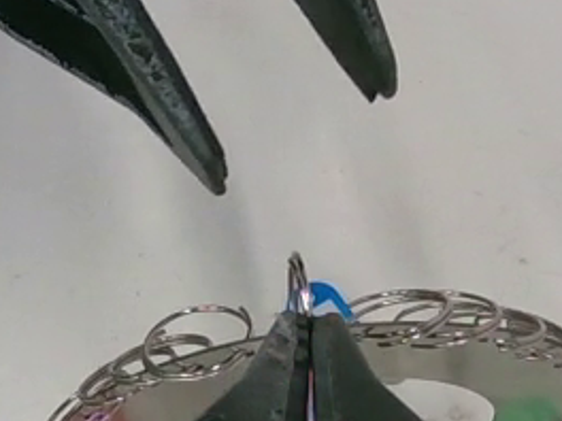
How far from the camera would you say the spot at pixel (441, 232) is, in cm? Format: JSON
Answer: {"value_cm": 36.0}
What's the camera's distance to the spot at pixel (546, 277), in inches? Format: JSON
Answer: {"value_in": 13.8}
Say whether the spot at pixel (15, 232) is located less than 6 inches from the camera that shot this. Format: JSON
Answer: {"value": false}
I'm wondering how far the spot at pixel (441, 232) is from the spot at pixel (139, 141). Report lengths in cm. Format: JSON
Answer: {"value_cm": 13.9}
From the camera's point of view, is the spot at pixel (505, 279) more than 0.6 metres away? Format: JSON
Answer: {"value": false}
